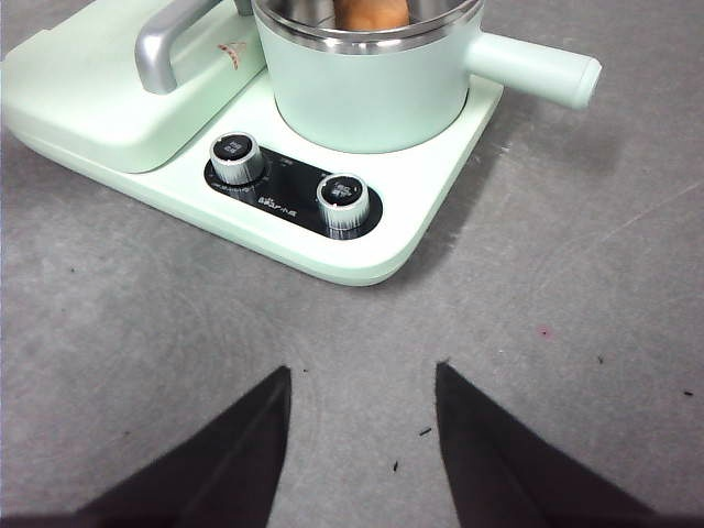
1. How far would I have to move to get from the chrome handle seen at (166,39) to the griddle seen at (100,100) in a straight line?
6.7 centimetres
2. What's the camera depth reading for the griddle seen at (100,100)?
35.2 centimetres
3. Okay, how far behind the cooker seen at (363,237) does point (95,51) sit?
7.1 centimetres
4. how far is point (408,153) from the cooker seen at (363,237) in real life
8.2 centimetres
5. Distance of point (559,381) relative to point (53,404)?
32.5 centimetres
